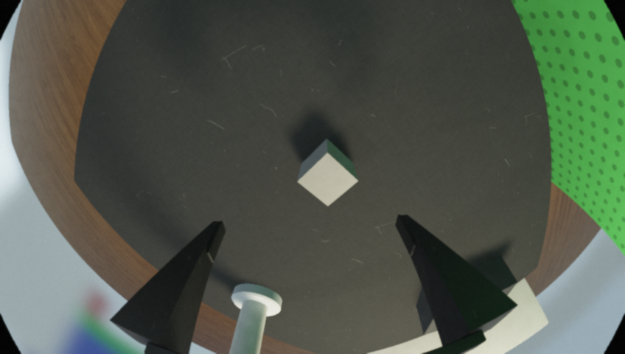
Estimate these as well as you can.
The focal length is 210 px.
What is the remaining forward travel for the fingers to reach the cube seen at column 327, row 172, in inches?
2

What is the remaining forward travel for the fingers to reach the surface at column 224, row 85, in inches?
4

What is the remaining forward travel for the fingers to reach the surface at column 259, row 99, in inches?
4

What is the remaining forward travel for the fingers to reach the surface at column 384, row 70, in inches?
3

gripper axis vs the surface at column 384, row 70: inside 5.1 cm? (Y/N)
N

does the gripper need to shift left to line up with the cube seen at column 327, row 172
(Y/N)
N

